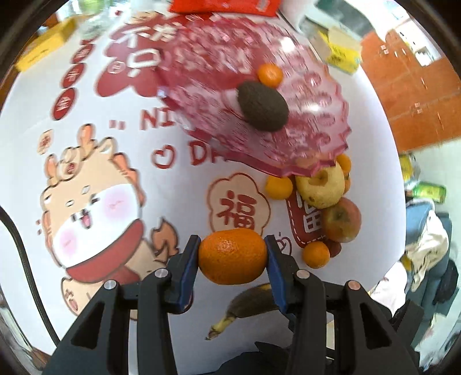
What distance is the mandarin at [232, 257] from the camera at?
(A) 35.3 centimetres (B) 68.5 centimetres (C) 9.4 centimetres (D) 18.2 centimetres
C

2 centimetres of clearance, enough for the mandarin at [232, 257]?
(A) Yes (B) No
B

